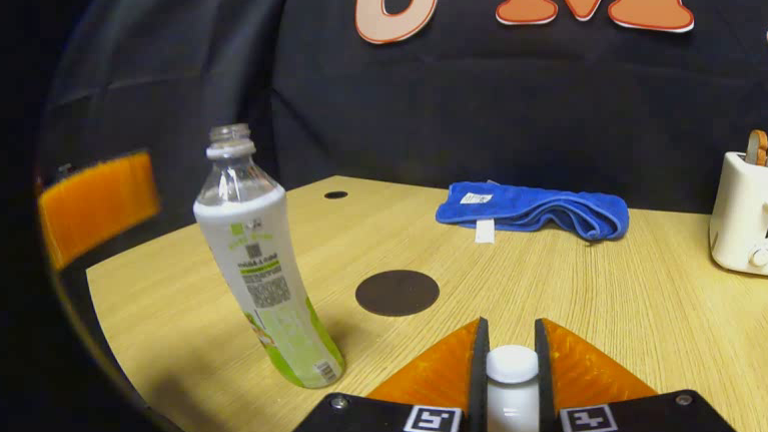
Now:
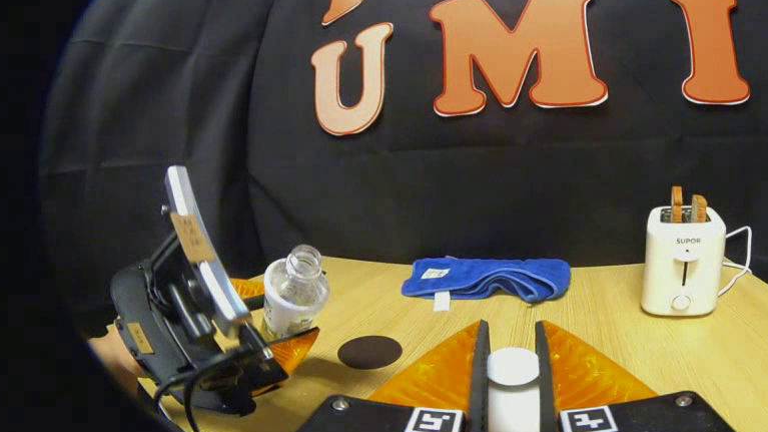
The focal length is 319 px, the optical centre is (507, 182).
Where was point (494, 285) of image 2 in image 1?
[547, 216]
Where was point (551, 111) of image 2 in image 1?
[630, 31]
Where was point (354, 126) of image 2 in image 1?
[398, 33]
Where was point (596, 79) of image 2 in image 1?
[682, 7]
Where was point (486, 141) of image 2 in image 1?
[551, 55]
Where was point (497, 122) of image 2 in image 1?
[566, 36]
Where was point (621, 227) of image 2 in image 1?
[689, 168]
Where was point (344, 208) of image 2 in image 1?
[376, 124]
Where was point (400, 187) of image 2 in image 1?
[444, 102]
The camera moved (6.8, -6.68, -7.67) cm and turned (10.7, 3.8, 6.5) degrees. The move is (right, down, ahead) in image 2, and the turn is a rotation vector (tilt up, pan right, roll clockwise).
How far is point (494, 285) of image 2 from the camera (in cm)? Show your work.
Same point in image 1: (547, 216)
Lens distortion: too large to triangulate
Depth by eye ≈ 58.0 cm
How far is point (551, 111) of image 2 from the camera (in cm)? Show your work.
Same point in image 1: (630, 31)
Lens distortion: too large to triangulate
Depth by eye ≈ 61.9 cm
